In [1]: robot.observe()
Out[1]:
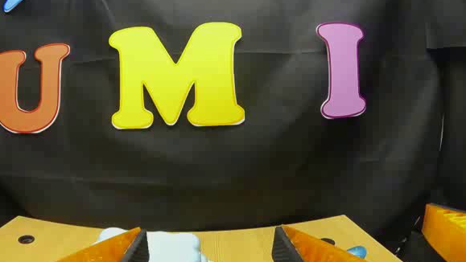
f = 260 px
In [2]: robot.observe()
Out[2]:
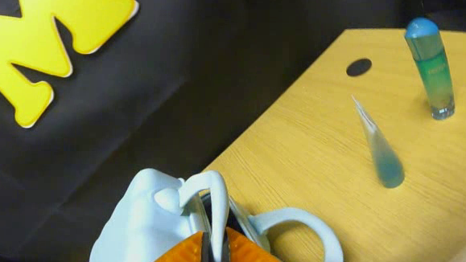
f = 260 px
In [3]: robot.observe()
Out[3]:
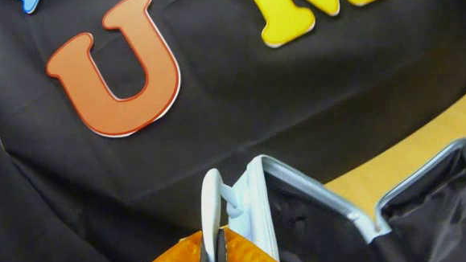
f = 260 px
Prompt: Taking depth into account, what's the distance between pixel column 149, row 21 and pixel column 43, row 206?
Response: 564 millimeters.

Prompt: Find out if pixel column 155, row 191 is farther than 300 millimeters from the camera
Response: Yep.

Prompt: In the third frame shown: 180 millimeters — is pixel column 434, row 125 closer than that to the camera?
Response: Nope.

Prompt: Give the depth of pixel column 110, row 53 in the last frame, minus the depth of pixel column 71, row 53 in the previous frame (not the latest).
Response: 96 millimeters.

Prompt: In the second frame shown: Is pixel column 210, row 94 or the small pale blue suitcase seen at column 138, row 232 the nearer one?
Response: The small pale blue suitcase seen at column 138, row 232.

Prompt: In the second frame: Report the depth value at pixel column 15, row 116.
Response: 352 millimeters.

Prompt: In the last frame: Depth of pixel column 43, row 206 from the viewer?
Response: 490 millimeters.

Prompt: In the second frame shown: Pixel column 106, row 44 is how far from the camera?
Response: 367 millimeters.

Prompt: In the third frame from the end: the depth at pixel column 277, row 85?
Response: 607 millimeters.

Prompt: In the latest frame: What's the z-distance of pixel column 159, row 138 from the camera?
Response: 491 millimeters.

